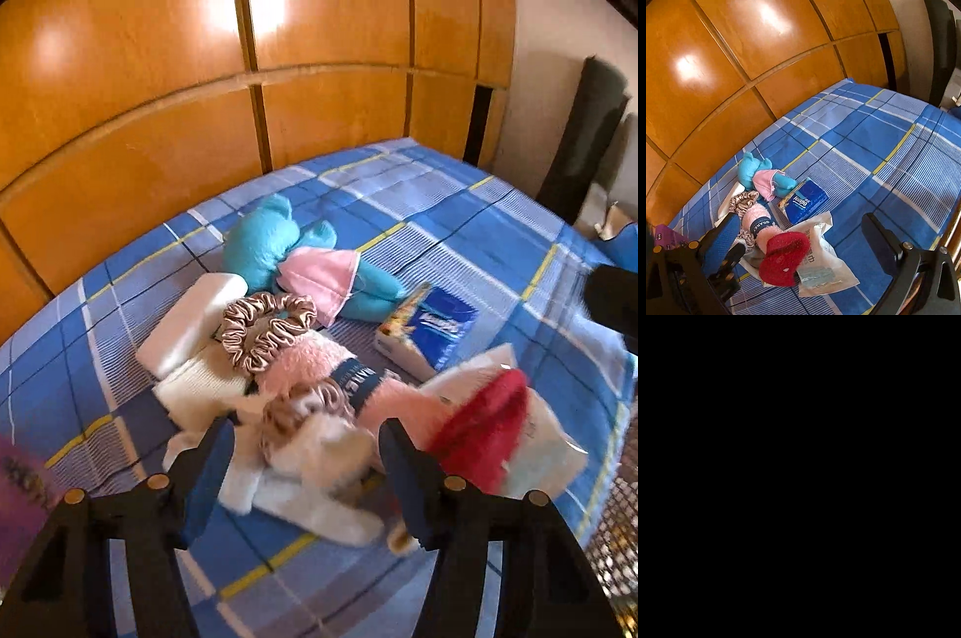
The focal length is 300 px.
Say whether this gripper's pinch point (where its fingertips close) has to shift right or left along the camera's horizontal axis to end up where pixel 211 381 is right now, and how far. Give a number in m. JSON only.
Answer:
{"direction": "left", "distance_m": 0.062}

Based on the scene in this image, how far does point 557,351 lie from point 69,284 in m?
0.568

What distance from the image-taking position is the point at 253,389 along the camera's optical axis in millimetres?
195

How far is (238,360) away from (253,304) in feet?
0.128

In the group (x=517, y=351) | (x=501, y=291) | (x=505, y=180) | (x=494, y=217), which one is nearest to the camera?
(x=517, y=351)

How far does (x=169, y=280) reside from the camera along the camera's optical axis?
27.6 cm

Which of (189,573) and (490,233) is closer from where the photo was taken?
(189,573)

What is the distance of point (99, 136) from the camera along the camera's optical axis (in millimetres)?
232

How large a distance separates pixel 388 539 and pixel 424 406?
82 mm

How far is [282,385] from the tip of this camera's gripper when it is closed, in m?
0.053

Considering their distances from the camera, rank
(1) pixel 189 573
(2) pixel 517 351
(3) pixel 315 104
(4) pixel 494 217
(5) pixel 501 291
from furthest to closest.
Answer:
1. (3) pixel 315 104
2. (4) pixel 494 217
3. (5) pixel 501 291
4. (2) pixel 517 351
5. (1) pixel 189 573

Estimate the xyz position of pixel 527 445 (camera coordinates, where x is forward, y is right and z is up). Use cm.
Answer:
(12.8, 11.8, -6.8)

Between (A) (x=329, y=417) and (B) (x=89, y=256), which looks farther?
(B) (x=89, y=256)

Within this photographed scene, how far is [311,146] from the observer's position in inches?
18.10

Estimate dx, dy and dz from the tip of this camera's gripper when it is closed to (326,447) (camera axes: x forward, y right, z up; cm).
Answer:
(-1.3, 1.0, -0.7)

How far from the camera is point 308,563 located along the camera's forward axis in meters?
0.129

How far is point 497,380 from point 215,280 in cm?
20.7

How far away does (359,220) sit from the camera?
329 mm

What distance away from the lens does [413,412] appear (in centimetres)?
15.2

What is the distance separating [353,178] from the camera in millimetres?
395

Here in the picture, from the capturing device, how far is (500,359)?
0.590ft

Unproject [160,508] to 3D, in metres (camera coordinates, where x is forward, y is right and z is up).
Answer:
(0.056, -0.039, -0.046)

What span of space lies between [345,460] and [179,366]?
13.0 centimetres

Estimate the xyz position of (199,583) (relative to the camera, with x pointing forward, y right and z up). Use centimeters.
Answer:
(11.6, -7.0, -15.6)

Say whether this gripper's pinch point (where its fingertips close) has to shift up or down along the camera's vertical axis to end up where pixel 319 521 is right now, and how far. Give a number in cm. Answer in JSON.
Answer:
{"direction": "down", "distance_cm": 6.3}

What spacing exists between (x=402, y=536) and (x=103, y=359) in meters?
0.266
